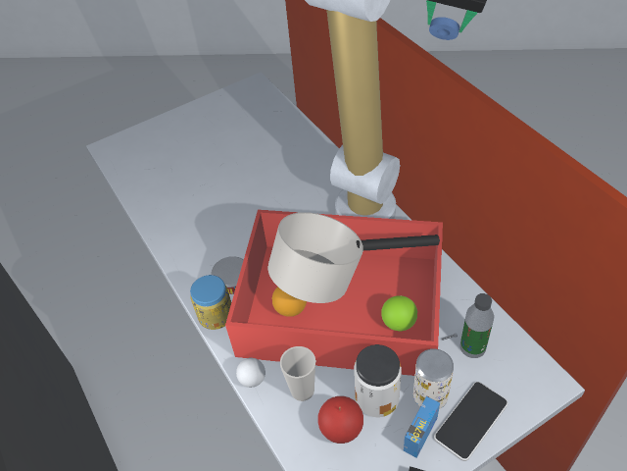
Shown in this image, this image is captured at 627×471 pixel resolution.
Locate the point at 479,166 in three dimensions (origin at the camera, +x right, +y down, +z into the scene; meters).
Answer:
(0.358, -0.149, 1.414)

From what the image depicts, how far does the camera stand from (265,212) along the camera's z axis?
143.4 cm

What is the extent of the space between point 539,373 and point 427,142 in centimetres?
58.6

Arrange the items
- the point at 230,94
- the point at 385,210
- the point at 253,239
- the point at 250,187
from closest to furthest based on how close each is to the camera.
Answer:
1. the point at 253,239
2. the point at 385,210
3. the point at 250,187
4. the point at 230,94

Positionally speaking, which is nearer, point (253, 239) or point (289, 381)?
point (289, 381)

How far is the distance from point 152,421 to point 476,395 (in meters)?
1.332

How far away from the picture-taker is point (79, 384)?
7.581 feet

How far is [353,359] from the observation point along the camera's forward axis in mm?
1276

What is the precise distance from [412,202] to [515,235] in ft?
1.289

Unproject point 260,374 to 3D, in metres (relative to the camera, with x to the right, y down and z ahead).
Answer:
(-0.103, 0.267, 1.264)

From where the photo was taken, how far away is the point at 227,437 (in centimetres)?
216.1

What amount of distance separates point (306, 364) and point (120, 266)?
5.282 feet

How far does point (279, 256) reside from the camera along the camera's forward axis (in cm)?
123.7

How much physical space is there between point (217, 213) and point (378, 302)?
46.9 centimetres

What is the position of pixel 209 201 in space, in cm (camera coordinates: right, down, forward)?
(-26.0, -8.4, 163.4)

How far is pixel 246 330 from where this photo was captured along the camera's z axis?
1.253m

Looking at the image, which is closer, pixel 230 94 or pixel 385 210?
pixel 385 210

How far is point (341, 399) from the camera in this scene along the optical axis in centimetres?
118.7

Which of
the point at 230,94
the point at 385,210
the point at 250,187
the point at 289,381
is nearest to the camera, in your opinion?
the point at 289,381

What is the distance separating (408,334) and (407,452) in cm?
24.9

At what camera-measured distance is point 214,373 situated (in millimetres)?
2318

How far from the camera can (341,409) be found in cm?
117.0

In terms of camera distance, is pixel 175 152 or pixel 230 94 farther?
pixel 230 94
